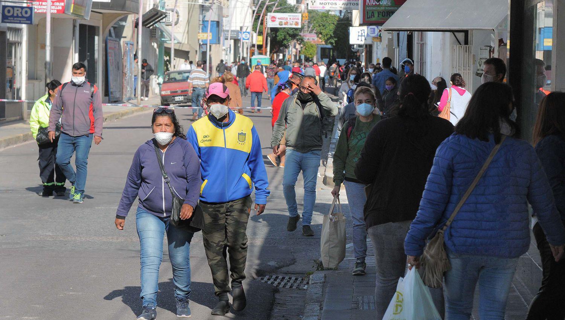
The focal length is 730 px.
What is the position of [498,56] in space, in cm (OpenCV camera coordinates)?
(324, -155, 1096)

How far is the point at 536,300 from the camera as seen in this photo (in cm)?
434

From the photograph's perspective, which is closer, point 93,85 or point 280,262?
point 280,262

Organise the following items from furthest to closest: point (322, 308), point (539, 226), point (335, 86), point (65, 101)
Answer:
point (335, 86), point (65, 101), point (322, 308), point (539, 226)

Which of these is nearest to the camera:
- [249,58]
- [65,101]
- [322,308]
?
[322,308]

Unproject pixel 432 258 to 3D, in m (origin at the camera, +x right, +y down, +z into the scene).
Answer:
(0.75, 0.49, 3.63)

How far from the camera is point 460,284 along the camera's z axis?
3.67 m

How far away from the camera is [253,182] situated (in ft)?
19.1

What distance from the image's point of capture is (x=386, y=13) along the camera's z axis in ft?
49.4

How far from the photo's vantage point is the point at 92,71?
1159 inches

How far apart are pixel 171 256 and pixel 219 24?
60018 mm

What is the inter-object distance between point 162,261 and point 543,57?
13.4 ft

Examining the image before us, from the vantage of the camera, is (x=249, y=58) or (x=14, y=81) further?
(x=249, y=58)

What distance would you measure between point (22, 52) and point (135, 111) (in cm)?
629

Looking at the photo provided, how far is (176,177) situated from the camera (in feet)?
17.3

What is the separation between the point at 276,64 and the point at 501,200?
3899cm

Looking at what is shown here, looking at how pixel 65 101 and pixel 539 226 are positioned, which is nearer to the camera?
pixel 539 226

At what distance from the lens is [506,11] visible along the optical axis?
365 inches

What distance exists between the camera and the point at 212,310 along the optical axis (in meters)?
5.71

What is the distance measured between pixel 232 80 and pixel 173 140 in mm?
11045

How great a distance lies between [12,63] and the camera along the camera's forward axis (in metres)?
21.0

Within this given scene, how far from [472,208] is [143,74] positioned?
31663 millimetres

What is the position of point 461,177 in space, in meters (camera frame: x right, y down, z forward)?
(0.87, 0.08, 3.57)
